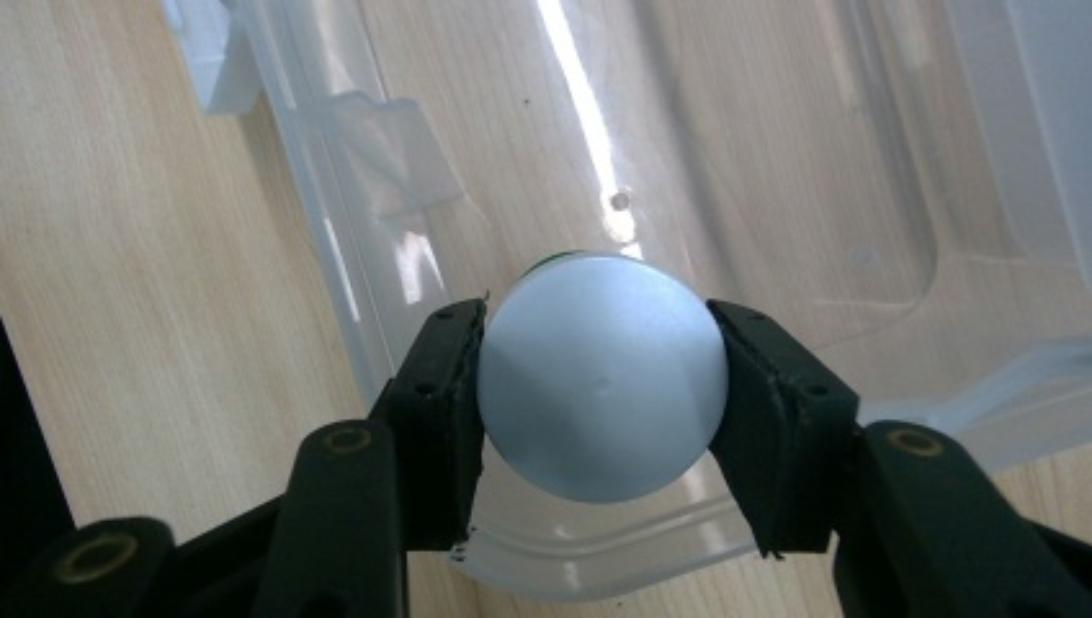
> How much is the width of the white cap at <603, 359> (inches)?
1.5 inches
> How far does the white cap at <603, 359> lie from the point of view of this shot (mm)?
85 millimeters
